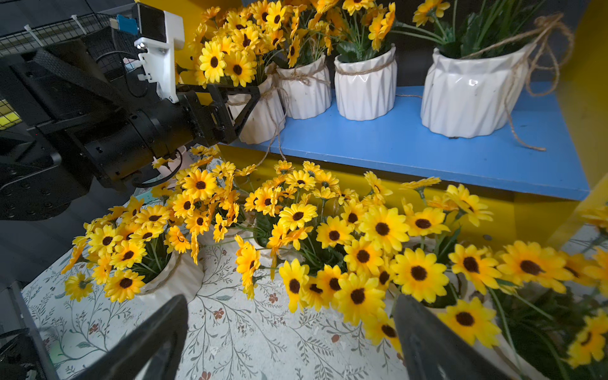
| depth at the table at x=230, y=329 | 31.1 cm. |
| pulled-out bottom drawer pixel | Not in this picture. |
